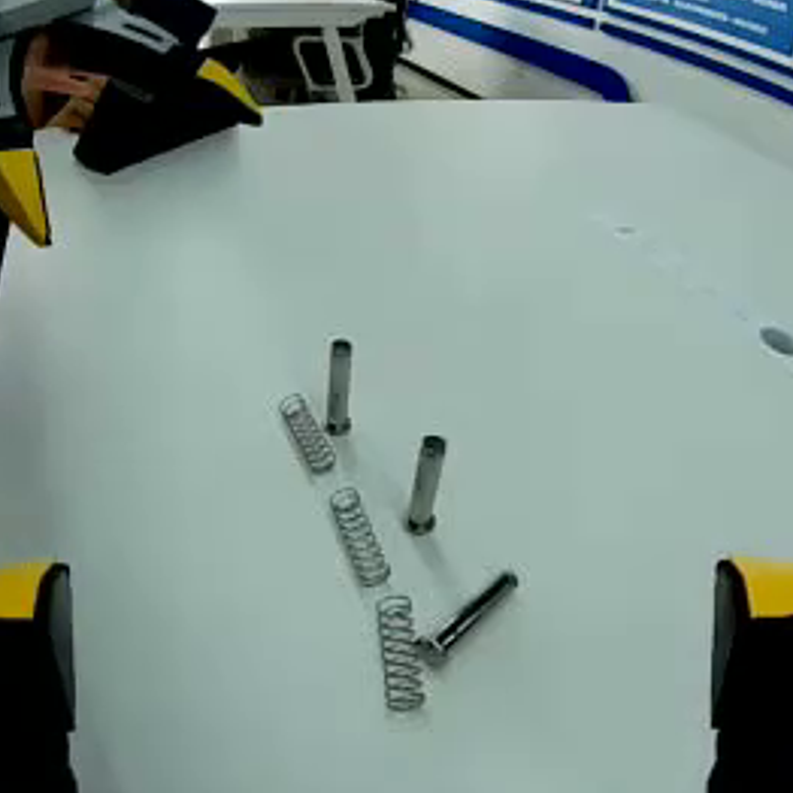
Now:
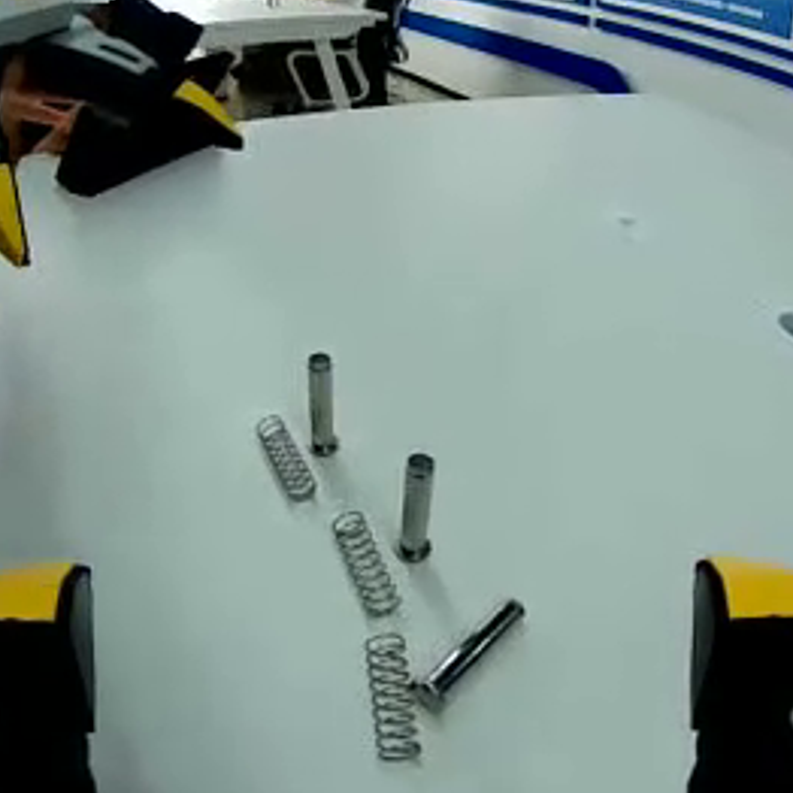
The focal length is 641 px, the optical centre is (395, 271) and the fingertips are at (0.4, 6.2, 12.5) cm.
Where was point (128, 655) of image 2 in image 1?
[145, 617]
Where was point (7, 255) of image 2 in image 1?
[29, 234]
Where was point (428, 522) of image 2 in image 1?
[435, 498]
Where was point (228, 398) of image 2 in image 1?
[248, 377]
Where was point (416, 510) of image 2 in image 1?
[426, 486]
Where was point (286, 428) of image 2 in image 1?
[307, 407]
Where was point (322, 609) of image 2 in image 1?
[334, 574]
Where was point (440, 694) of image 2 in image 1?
[443, 651]
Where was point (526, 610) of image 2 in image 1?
[520, 581]
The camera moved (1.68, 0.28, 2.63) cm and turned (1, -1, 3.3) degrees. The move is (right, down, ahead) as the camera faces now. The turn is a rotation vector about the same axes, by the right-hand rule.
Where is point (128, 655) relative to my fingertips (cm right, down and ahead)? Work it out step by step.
Match in image 1: (145, 617)
Lens distortion: too large to triangulate
Depth by eye ≈ 21.0 cm
Right of the camera ≈ -10.8 cm
Down from the camera ≈ 15.6 cm
Offset = (right, down, depth) − fingertips = (-10.8, 15.6, 21.0) − (0.4, 6.2, 12.5) = (-11.2, 9.4, 8.5) cm
Between the fingers? no
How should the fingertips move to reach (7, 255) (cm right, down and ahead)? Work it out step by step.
Match in image 1: (29, 234)
Lens distortion: too large to triangulate
Depth by eye ≈ 22.6 cm
Right of the camera ≈ -15.7 cm
Down from the camera ≈ -0.7 cm
Offset = (right, down, depth) − fingertips = (-15.7, -0.7, 22.6) − (0.4, 6.2, 12.5) = (-16.1, -6.9, 10.1) cm
Between the fingers? no
